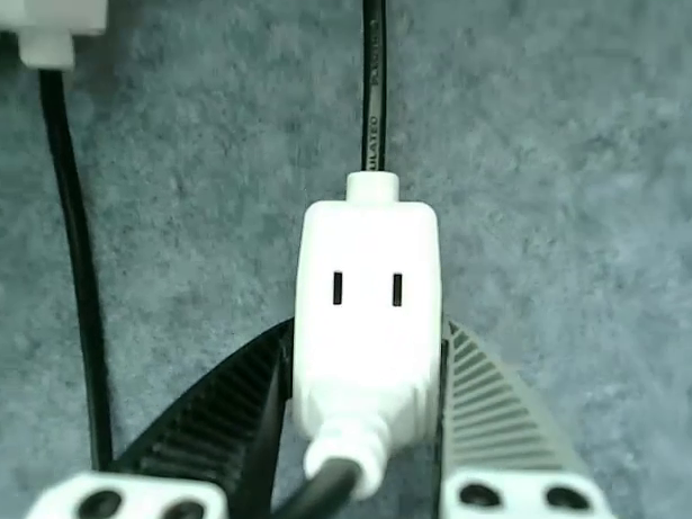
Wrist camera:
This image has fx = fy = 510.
What's the distance from my viewpoint to the socket block at (367,297), in inches? Answer in JSON.
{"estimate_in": 4.4}

If you measured from the camera, would the surface at (348,381) or the surface at (595,465) be closer? Answer in JSON.
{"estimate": "surface at (348,381)"}

Depth reading at the surface at (403,152), in inches? Answer in JSON.
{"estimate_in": 5.2}

Can you tell how far the surface at (455,421) is from the camera, in inches? Answer in JSON.
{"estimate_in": 3.6}

What's the camera depth reading for the surface at (658,99), in inches? Answer in JSON.
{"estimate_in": 5.0}

Would you say the surface at (591,239) lies more than 2.6 in from where the camera is? Answer in JSON.
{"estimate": true}

Distance of the surface at (455,421) relative to the socket block at (367,297), in inches? Answer in JSON.
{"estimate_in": 1.3}

